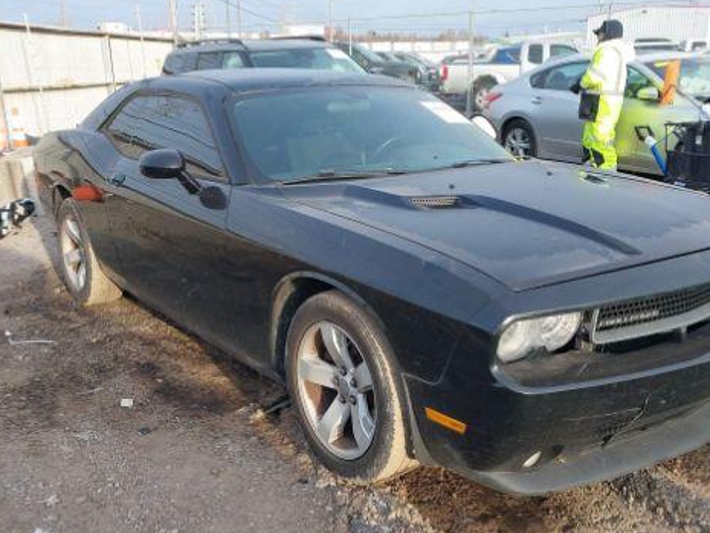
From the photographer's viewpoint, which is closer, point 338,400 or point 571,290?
point 571,290

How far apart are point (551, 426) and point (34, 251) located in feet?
19.4

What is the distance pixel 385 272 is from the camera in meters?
2.65

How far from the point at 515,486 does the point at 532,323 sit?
55 centimetres

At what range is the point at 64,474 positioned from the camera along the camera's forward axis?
3.23 meters

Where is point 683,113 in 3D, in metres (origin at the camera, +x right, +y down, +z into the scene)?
(3.55, -1.65, 8.51)

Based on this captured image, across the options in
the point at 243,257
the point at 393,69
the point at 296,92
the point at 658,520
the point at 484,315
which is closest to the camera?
the point at 484,315

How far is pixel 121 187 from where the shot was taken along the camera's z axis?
175 inches

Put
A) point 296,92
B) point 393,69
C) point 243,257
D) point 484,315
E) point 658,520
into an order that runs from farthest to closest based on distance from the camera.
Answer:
1. point 393,69
2. point 296,92
3. point 243,257
4. point 658,520
5. point 484,315

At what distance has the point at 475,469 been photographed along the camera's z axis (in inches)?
99.0

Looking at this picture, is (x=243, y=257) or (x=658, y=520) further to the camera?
(x=243, y=257)

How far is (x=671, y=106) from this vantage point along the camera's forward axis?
854 centimetres

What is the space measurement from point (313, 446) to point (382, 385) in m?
0.66

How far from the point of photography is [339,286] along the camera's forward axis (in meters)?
2.84

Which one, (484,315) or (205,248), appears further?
(205,248)

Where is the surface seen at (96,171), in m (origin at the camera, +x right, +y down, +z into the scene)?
(-1.57, -0.57, 4.79)

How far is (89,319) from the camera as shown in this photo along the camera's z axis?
5.19 meters

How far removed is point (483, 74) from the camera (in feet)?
67.8

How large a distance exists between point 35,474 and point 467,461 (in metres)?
1.86

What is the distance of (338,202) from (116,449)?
4.83 feet

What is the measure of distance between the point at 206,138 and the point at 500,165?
1.46m

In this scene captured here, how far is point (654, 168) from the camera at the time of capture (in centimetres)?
862

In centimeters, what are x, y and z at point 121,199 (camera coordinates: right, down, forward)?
(-132, -38, 445)
